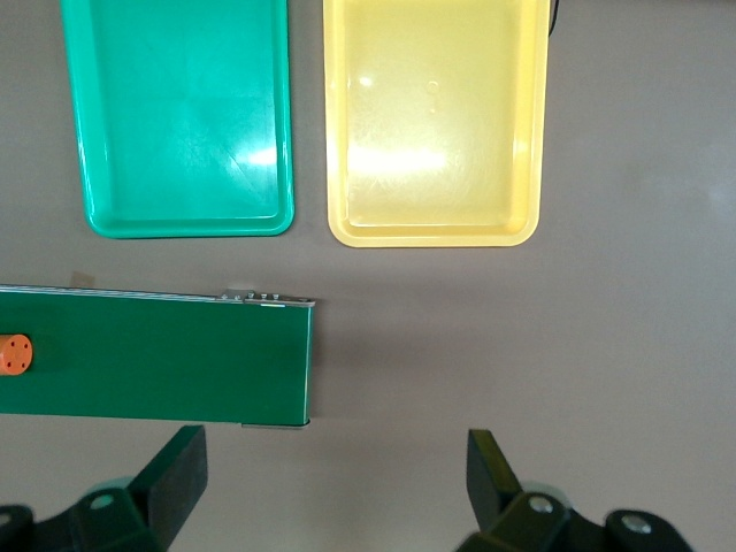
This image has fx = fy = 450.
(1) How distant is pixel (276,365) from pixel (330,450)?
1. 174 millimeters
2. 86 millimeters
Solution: 1.
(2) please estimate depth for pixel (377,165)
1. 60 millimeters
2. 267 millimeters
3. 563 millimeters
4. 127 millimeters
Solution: 3.
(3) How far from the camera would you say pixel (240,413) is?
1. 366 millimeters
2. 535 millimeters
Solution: 2.
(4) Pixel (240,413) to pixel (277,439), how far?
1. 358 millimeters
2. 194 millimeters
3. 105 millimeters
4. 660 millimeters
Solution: 3.
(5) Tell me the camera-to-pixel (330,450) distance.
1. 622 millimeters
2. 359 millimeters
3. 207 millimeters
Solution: 1.
